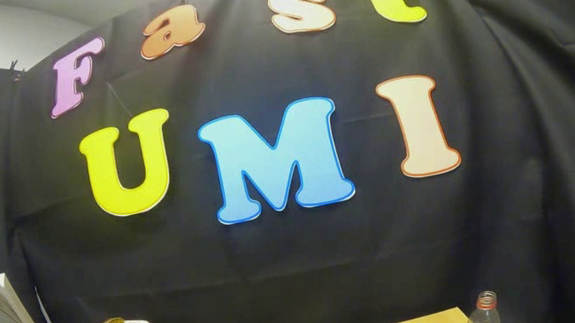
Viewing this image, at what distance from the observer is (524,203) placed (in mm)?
542

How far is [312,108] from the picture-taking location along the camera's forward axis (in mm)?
702

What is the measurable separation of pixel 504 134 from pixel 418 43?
0.37m

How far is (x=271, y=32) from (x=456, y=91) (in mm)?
542

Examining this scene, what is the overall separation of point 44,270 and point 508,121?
1.59m

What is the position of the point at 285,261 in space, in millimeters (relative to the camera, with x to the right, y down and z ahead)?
(-5, 277, 656)

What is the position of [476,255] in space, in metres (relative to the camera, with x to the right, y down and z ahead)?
(0.536, 0.261, 0.625)

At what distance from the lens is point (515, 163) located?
572 millimetres

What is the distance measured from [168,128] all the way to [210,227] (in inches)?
12.77

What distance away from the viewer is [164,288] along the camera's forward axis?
0.66 metres

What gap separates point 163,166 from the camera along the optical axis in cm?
70.7

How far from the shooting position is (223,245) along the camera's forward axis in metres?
0.67

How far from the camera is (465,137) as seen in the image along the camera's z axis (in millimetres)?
657

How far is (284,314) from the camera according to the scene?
63.8 cm

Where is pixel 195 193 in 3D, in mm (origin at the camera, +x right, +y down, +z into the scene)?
(-235, 85, 692)

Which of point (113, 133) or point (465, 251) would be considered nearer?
point (465, 251)

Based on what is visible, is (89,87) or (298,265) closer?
(298,265)

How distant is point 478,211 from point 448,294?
277 millimetres

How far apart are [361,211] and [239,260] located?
33.7 centimetres

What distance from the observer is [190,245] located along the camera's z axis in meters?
0.68
